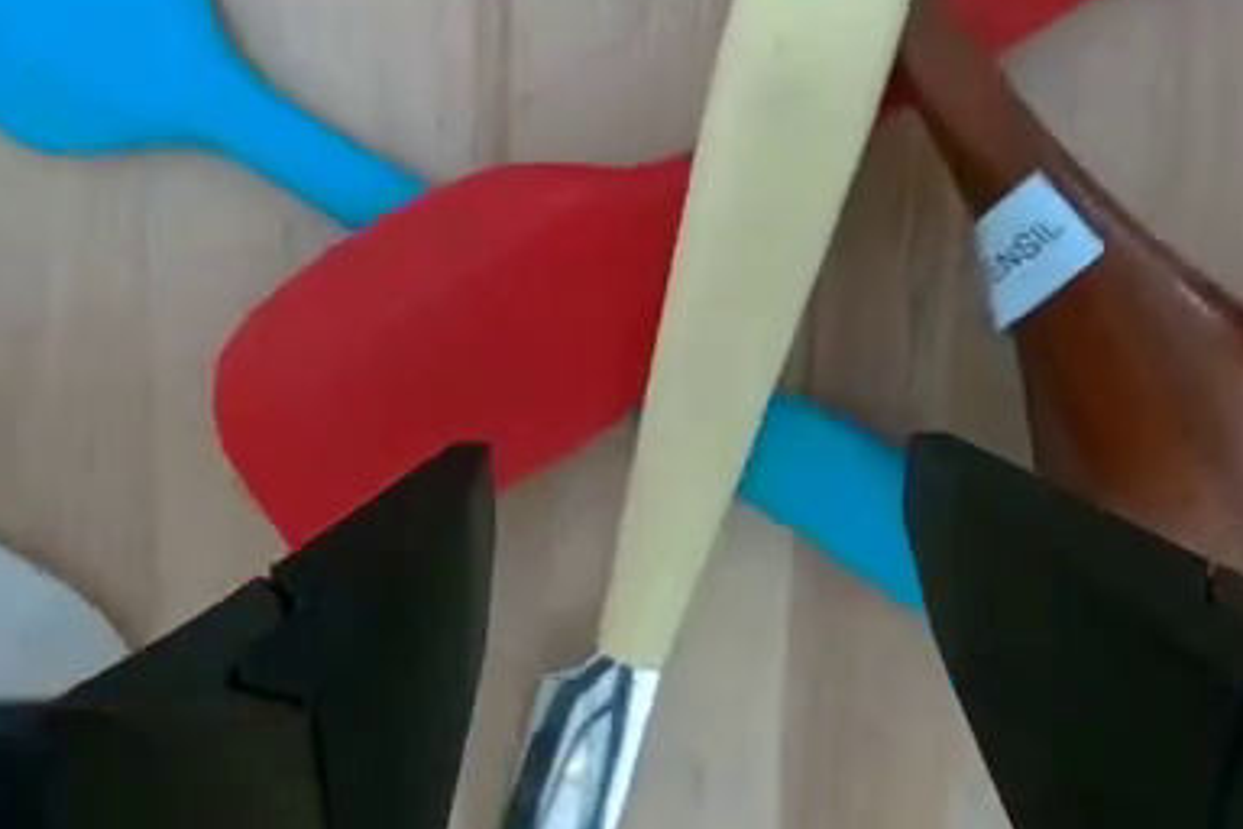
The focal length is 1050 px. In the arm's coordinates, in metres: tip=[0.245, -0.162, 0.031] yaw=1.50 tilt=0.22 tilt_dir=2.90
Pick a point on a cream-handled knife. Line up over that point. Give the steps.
Cream-handled knife: pixel (755, 228)
Spot straight below the gripper: (685, 459)
Error right in the picture ≈ 0.006 m
Error up in the picture ≈ 0.026 m
Picture right, in the arm's axes = (cos(yaw), sin(yaw)) = (cos(1.50), sin(1.50)) = (0.071, 0.997)
Picture up, in the arm's axes = (-sin(yaw), cos(yaw)) = (-0.997, 0.071)
Move = error right × picture right + error up × picture up = 0.006 × (0.071, 0.997) + 0.026 × (-0.997, 0.071) = (-0.025, 0.008) m
Target = tip + move = (0.245, -0.162) + (-0.025, 0.008) = (0.220, -0.154) m
Length of the move = √((-0.025)² + 0.008²) = 0.026 m
Already lined up (within 0.02 m)? 0.026 ≥ 0.02, so no
